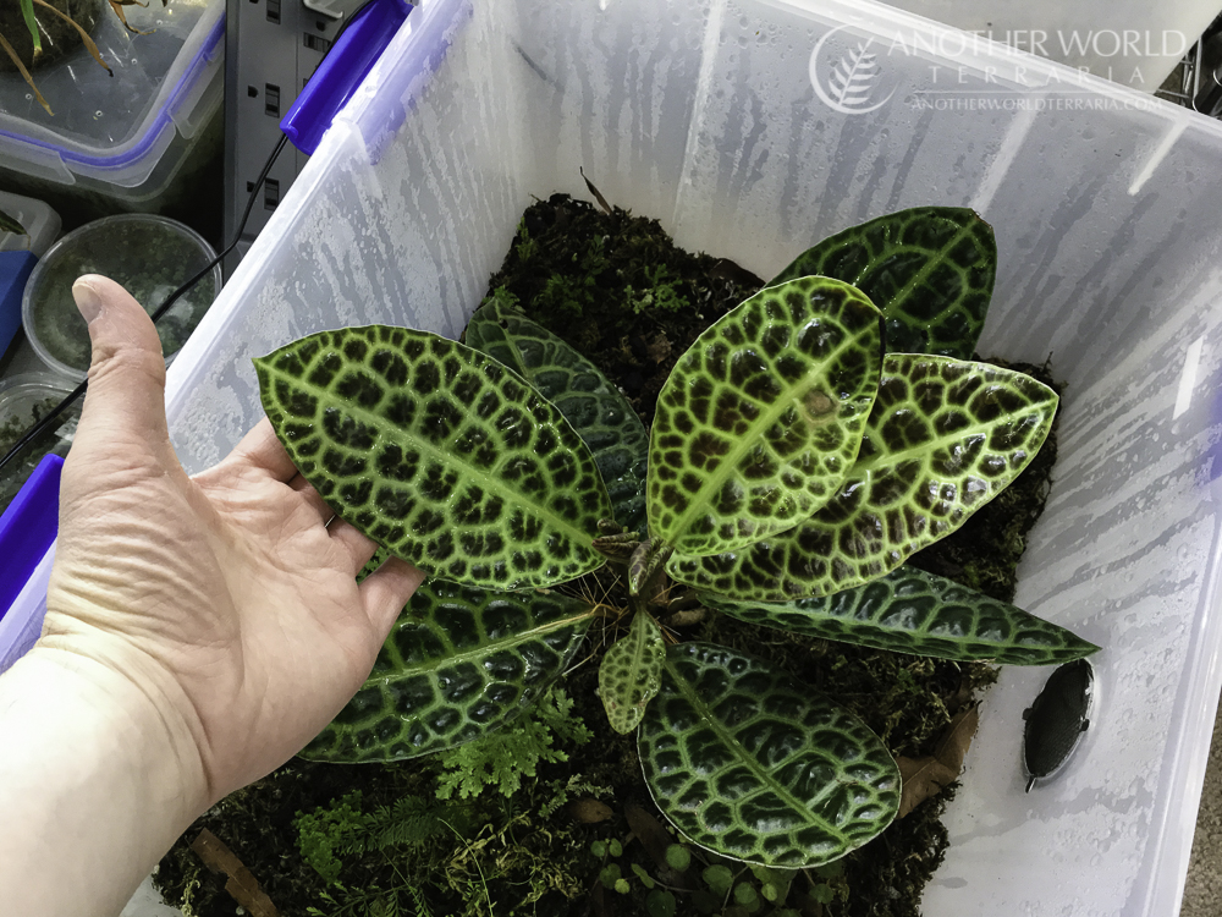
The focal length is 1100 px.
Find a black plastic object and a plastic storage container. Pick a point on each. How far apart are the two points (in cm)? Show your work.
Black plastic object: pixel (1057, 719), depth ≈ 48.9 cm
Plastic storage container: pixel (128, 265), depth ≈ 68.7 cm
Gap across the image ≈ 55.2 cm
Depth gap = 68.7 − 48.9 = 19.8 cm
Straight-line distance = √(gap across the image² + depth gap²) = √(55.2² + 19.8²) = 58.6 cm
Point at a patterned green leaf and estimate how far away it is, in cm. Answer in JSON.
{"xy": [918, 621], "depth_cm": 42.3}
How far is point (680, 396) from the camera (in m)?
0.400
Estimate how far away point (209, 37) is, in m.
0.621
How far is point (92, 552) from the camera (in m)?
0.359
